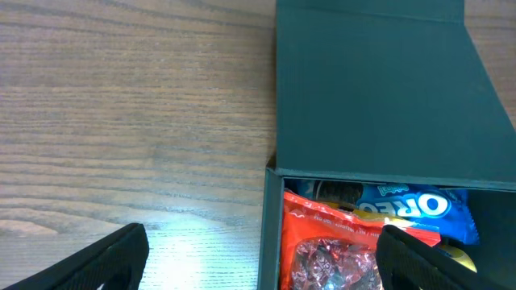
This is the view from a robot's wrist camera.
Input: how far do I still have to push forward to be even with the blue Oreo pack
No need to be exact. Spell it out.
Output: One hundred thirteen millimetres
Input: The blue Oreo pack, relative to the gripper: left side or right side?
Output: Right
